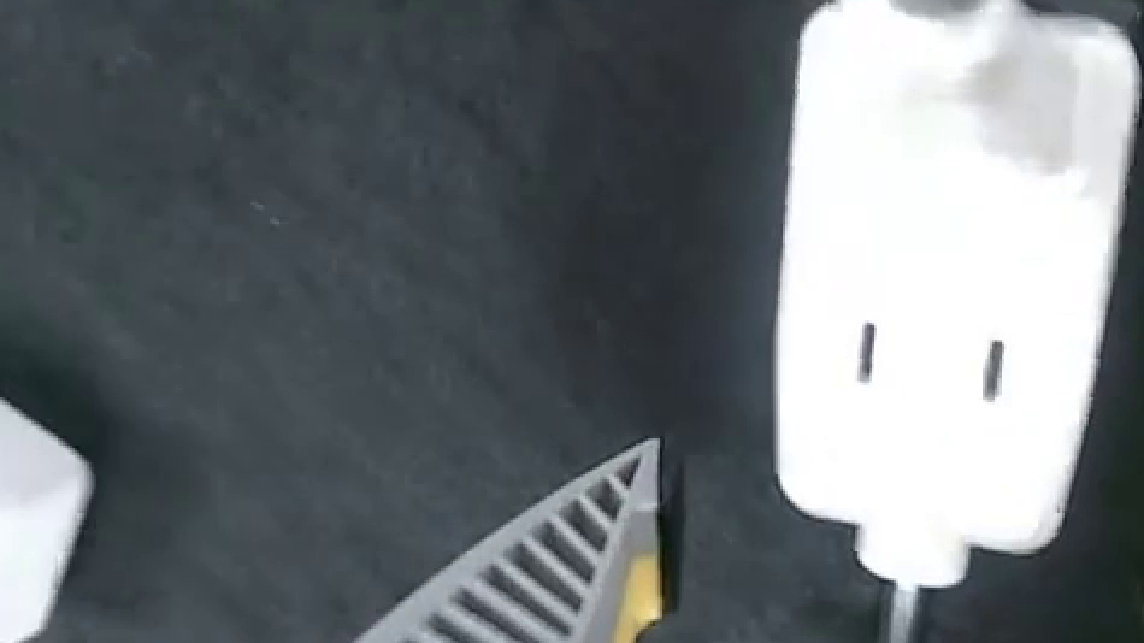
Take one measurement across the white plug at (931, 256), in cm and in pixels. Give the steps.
Actual size ≈ 3.1 cm
Edges: (786, 242), (1107, 274)
Size in the image = √((1107 − 786)² + (274 − 242)²) = 323 px
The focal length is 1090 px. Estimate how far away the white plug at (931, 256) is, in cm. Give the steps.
Depth = focal length × actual size ÷ size in the image = 1090 × 3.1 ÷ 323 = 10.5 cm
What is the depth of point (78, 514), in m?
0.146
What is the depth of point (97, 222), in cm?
14.0
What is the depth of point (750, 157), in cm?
12.5
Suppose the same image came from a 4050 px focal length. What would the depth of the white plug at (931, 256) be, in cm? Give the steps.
Depth = focal length × actual size ÷ size in the image = 4050 × 3.1 ÷ 323 = 38.9 cm
